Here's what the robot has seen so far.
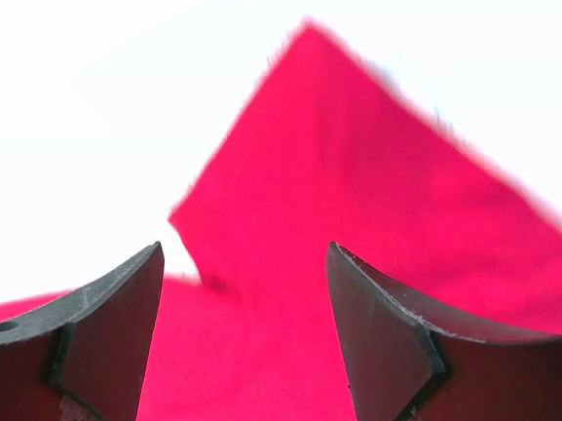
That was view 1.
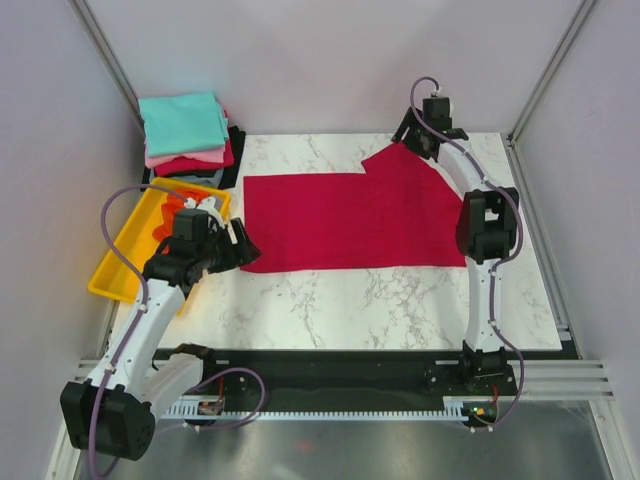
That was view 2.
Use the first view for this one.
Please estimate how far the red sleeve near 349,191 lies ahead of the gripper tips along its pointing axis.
7.1 cm more.
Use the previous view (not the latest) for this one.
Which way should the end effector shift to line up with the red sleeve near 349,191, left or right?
Right, I think.
